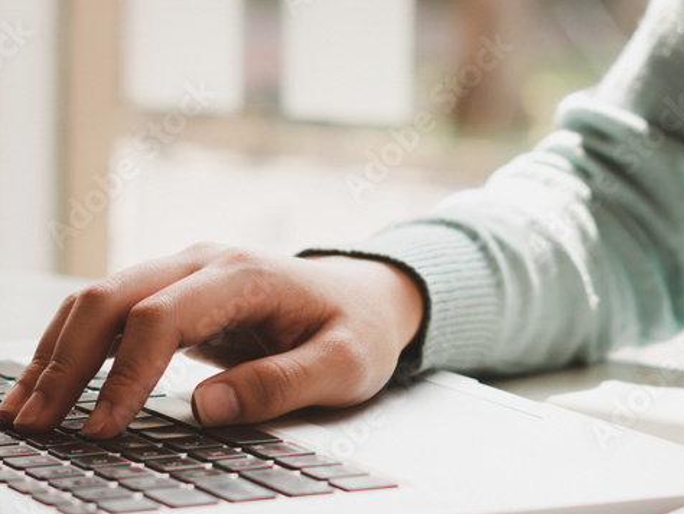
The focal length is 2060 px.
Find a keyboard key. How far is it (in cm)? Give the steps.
Position in the image: (287, 482)
Edge pixels: (243, 474), (331, 491)
Apparent size = √((331 - 243)² + (491 - 474)²) = 90 px
True size ≈ 2.9 cm
Distance = focal length × true size / apparent size = 2060 × 2.9 / 90 = 66.4 cm
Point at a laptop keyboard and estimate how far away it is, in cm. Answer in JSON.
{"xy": [140, 456], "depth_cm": 69.9}
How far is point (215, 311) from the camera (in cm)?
78.4
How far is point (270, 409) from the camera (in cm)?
76.4
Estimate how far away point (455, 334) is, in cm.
91.3
